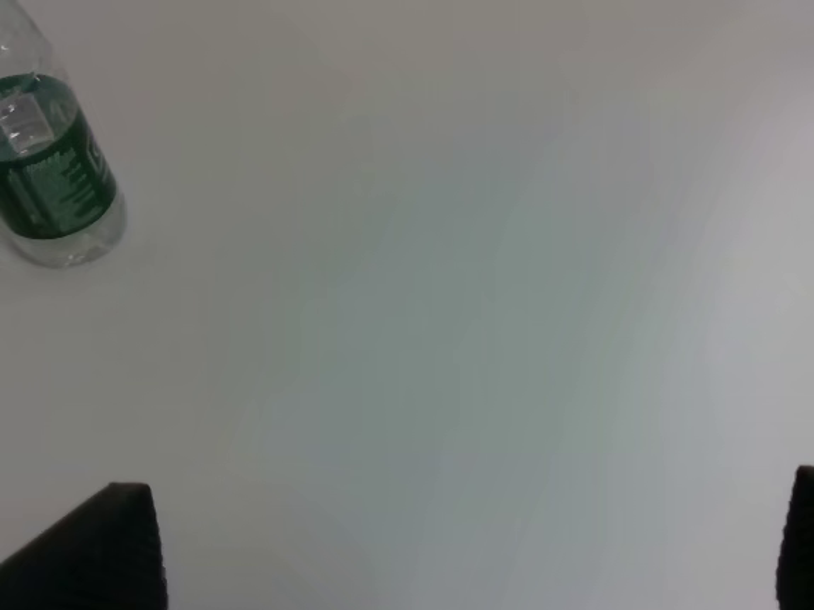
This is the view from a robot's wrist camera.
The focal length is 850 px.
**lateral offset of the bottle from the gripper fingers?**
16.3 centimeters to the left, approximately.

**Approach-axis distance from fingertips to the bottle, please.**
Still 25.2 centimeters.

